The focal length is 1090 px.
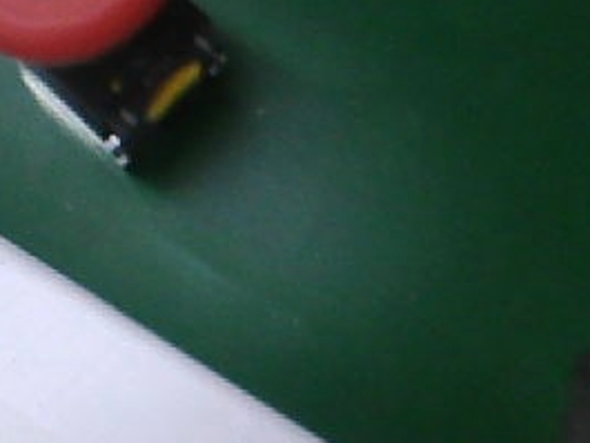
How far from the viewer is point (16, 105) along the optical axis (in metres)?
0.220

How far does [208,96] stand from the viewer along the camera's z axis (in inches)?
8.75

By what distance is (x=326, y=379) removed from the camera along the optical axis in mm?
216

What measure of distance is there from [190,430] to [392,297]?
8.7 centimetres

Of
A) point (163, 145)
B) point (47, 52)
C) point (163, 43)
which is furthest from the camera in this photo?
point (163, 145)

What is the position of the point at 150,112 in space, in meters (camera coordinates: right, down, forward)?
(-0.027, -0.020, 0.204)

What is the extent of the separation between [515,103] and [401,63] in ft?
0.078

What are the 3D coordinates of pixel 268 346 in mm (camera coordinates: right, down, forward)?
(-5, 24, 216)

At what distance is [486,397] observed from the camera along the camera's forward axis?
21.7 centimetres

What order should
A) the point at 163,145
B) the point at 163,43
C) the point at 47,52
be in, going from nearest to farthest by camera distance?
the point at 47,52 → the point at 163,43 → the point at 163,145

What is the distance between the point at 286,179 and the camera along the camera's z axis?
0.724ft

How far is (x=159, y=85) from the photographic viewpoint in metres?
0.199

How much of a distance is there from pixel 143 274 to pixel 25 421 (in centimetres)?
8.5

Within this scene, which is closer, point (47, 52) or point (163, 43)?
point (47, 52)

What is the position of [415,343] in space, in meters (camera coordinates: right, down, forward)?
(0.023, 0.023, 0.218)

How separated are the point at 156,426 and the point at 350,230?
92 mm

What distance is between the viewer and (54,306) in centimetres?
28.5

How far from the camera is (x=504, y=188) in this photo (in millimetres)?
222

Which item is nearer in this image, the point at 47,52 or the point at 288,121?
the point at 47,52

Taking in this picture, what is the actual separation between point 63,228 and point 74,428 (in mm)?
82

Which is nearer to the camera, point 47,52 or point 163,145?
point 47,52

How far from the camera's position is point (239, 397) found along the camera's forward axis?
284mm
